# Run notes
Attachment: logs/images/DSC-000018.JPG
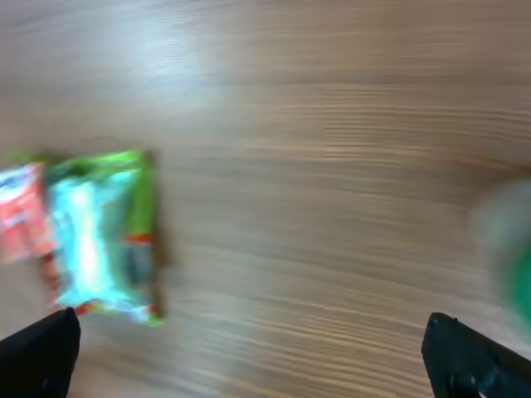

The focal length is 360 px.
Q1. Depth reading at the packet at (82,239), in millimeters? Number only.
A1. 288

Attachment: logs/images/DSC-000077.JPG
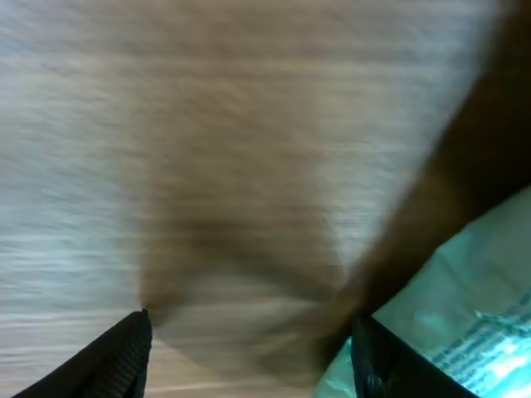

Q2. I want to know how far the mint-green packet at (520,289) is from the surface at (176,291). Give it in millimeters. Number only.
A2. 81

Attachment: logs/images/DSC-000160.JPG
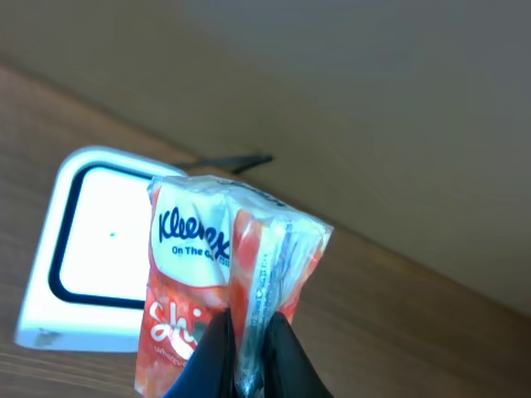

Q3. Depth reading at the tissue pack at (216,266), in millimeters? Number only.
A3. 99

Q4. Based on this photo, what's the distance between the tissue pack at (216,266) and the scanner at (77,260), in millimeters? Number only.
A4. 145

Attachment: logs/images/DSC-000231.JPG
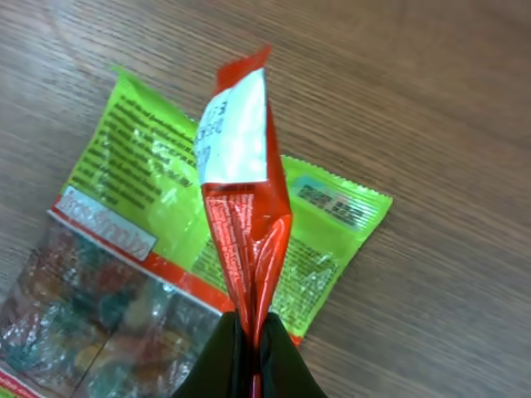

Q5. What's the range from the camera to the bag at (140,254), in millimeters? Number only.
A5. 156

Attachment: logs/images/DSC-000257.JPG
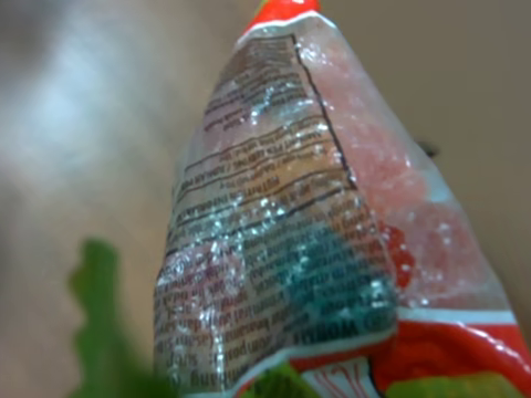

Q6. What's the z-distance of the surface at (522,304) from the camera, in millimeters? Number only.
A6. 466

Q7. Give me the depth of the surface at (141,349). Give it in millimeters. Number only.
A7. 343

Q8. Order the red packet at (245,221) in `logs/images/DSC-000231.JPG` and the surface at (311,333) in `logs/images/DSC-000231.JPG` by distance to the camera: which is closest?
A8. red packet at (245,221) in `logs/images/DSC-000231.JPG`

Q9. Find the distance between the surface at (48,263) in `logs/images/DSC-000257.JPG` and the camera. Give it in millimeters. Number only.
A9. 333

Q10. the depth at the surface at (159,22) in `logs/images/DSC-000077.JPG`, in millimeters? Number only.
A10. 63

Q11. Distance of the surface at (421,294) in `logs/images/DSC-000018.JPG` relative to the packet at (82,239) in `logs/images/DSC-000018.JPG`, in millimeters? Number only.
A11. 265

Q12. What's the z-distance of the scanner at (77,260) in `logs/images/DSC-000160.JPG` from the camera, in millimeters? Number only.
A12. 205

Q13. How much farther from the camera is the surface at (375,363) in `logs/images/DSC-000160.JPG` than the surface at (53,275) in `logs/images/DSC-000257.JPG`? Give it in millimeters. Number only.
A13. 65

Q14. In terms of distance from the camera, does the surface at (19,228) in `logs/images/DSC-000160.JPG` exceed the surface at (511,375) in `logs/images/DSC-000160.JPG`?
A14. no

